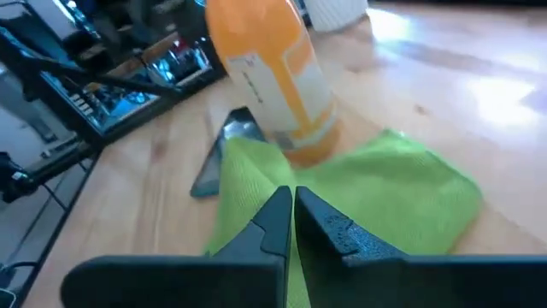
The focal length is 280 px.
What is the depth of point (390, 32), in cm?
46.2
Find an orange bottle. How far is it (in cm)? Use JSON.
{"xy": [257, 29], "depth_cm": 22.7}
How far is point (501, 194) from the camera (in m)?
0.191
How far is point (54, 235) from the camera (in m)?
0.451
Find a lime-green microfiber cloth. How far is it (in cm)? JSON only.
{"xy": [388, 183], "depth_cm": 23.9}
